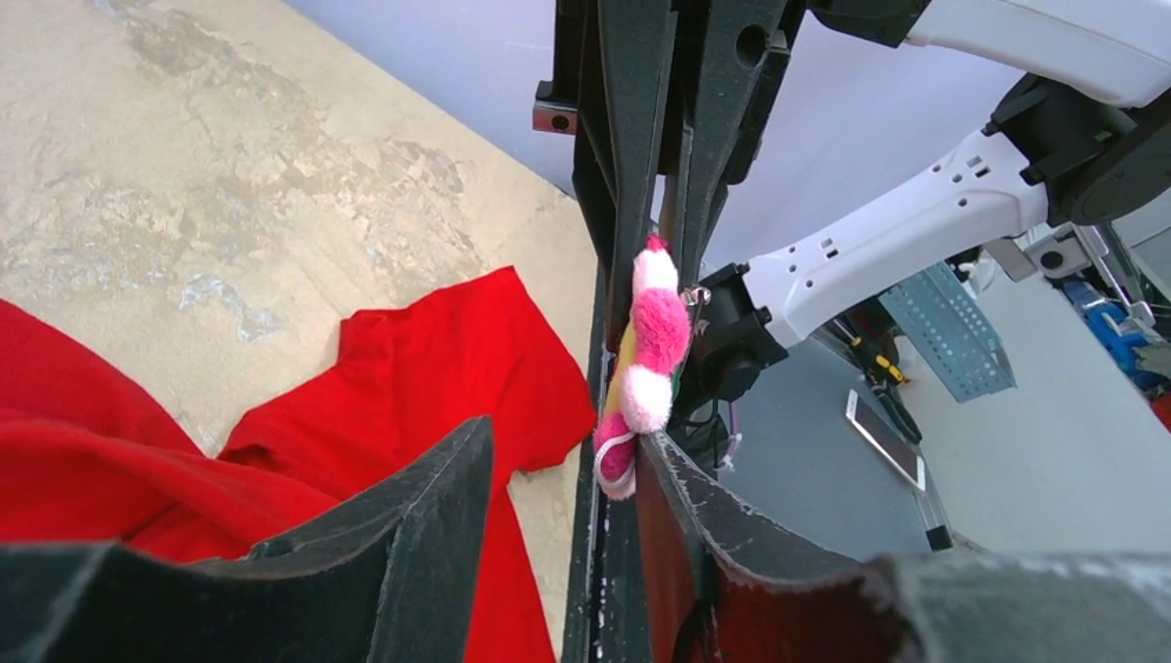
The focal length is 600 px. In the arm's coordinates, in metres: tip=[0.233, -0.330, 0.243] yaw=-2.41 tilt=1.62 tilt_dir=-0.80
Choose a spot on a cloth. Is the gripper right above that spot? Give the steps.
Cloth: at (449, 359)
Where the gripper would land: (563, 432)
Gap right in the image ≈ 0.035 m (measured in the arm's xy plane; from this camera angle, the point appears left of the landing spot)
Gap up in the image ≈ 0.213 m
Image right, in the arm's axes = (cos(yaw), sin(yaw)) = (cos(-2.41), sin(-2.41)) = (-0.744, -0.668)
Image up, in the arm's axes = (-sin(yaw), cos(yaw)) = (0.668, -0.744)
Move = gap right × image right + gap up × image up = 0.035 × (-0.744, -0.668) + 0.213 × (0.668, -0.744) = (0.116, -0.182) m
New position = tip + move = (0.233, -0.330) + (0.116, -0.182) = (0.349, -0.512) m
Distance to move = √(0.116² + (-0.182)²) = 0.216 m
Lined up (within 0.02 m)? 0.216 ≥ 0.02, so no
